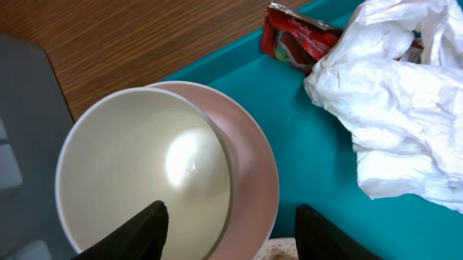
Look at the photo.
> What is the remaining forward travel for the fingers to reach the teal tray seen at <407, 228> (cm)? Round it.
4 centimeters
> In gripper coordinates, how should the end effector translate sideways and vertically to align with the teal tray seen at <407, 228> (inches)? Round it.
right 5 inches / down 2 inches
